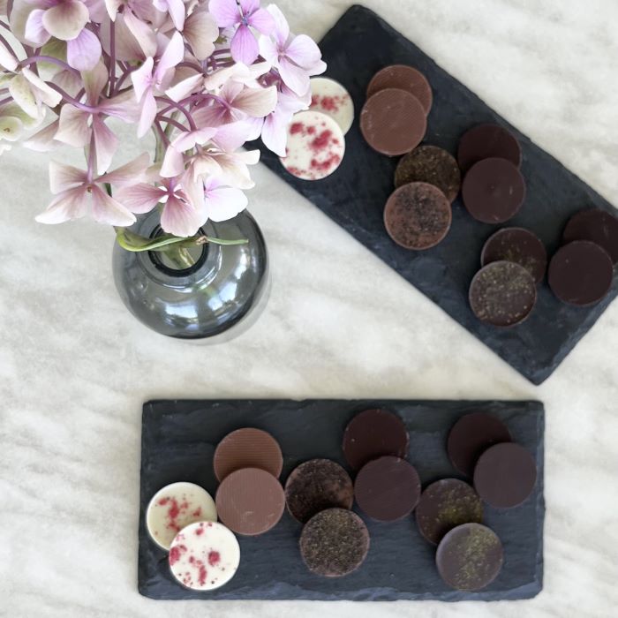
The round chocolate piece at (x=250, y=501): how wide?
About 3.5 cm.
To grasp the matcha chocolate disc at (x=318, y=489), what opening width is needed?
About 3.5 cm.
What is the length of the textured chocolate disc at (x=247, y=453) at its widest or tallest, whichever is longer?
About 3.4 cm.
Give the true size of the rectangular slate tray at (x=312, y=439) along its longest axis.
About 20.7 cm.
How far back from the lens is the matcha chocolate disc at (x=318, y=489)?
About 59.5 cm.
